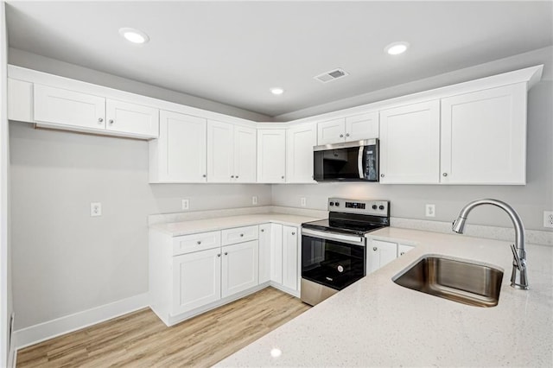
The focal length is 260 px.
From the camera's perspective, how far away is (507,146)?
79.4 inches

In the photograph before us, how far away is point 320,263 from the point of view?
2830 mm

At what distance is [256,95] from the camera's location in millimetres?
3258

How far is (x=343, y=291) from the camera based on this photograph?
3.82ft

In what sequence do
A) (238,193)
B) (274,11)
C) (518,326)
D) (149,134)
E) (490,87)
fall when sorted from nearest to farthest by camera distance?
(518,326) < (274,11) < (490,87) < (149,134) < (238,193)

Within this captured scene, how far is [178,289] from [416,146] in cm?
263

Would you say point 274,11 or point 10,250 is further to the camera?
point 10,250

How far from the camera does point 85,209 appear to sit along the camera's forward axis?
8.26 feet

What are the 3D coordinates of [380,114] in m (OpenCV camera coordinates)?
(1.07, -0.71, 2.72)

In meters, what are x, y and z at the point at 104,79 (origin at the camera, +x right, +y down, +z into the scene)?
(-1.70, -1.04, 2.61)

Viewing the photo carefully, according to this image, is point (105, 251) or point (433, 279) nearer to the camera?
point (433, 279)

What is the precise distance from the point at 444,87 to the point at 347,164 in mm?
1106

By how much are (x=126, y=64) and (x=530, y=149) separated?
3.55 meters

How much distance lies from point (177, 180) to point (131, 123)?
2.28ft

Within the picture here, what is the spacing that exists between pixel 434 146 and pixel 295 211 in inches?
79.8

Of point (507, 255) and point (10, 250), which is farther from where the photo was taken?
point (10, 250)

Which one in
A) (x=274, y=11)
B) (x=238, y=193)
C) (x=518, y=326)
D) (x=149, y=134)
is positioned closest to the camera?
(x=518, y=326)

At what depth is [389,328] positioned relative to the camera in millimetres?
859

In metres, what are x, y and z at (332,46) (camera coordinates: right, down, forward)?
(0.44, -1.08, 2.07)

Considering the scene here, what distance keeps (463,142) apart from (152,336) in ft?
10.4

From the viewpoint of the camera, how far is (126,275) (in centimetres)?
278

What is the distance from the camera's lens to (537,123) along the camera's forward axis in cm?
215

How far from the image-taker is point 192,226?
2791 mm
